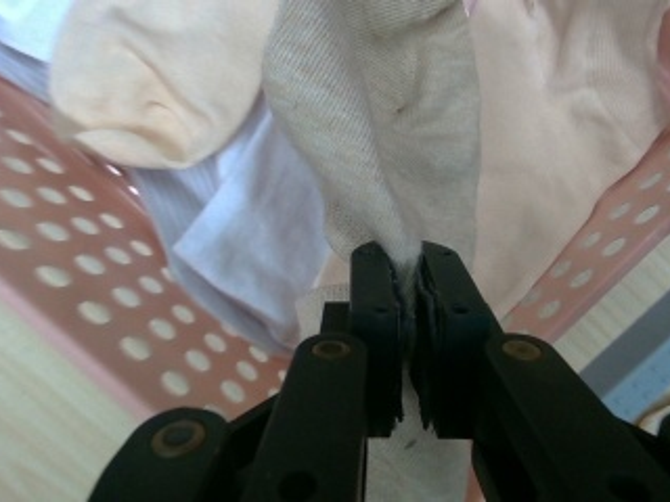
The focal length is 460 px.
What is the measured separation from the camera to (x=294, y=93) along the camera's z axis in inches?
3.67

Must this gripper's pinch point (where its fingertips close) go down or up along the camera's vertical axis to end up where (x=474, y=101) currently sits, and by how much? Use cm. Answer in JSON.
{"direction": "up", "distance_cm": 4.9}

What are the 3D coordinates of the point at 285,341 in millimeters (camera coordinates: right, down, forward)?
(-19, 36, 180)

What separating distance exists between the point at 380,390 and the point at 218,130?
11.5cm

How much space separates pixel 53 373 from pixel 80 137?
11.3cm

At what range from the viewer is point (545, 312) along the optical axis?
0.15 metres

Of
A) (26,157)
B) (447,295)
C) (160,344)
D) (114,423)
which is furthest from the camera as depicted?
(114,423)

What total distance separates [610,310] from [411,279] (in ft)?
0.46

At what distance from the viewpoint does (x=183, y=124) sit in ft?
0.55

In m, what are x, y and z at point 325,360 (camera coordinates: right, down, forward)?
(-0.001, 0.017, 0.069)

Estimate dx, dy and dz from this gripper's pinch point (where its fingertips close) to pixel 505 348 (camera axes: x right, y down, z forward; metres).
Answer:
(0.012, 0.009, -0.041)

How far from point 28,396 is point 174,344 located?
0.12 meters

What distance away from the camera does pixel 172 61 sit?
162 mm

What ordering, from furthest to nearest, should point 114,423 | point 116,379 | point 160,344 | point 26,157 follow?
point 114,423 → point 26,157 → point 160,344 → point 116,379

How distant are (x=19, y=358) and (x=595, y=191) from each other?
10.25 inches

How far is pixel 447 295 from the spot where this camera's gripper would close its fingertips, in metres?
0.03

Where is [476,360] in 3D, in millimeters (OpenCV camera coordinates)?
(24, 18, 74)

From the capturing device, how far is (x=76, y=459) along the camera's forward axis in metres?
0.22

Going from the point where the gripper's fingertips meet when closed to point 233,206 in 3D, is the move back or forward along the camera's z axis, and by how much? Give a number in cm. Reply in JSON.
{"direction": "forward", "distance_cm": 4.6}

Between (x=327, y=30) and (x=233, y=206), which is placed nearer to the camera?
(x=327, y=30)

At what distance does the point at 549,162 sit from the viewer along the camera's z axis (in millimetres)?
176

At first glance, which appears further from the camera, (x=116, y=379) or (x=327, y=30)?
(x=116, y=379)

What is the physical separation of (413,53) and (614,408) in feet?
0.35

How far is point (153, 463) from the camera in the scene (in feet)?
0.17

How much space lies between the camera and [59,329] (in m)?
0.12

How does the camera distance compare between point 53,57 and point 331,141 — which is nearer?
point 331,141

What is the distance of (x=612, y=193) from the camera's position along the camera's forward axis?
0.17m
